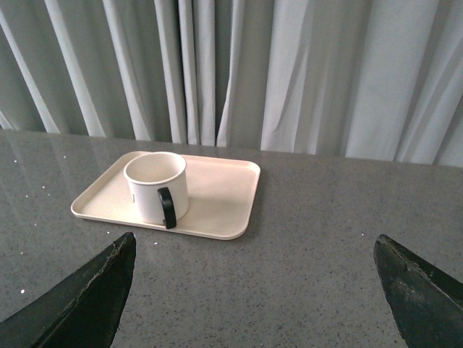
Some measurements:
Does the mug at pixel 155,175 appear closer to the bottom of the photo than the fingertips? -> no
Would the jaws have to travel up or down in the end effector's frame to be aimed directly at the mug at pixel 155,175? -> down
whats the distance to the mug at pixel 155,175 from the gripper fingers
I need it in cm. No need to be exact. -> 42 cm
